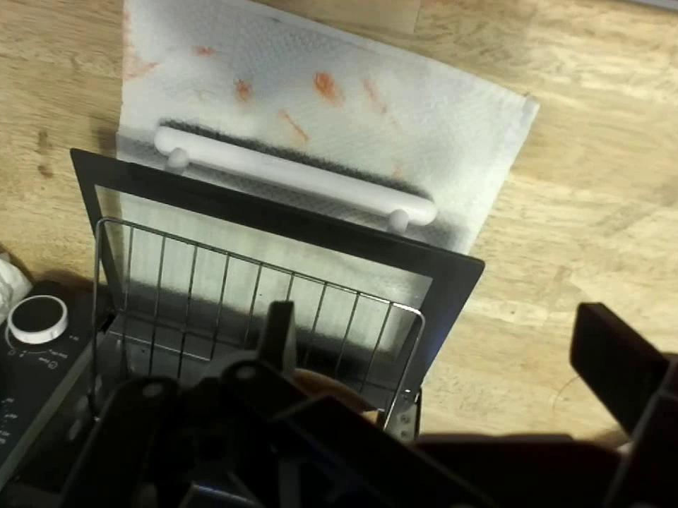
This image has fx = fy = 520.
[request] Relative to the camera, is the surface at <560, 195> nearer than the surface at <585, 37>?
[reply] no
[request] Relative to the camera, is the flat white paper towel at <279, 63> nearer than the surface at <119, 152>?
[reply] yes
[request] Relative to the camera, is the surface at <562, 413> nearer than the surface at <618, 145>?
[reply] no
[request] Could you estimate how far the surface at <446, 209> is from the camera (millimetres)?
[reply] 375 mm
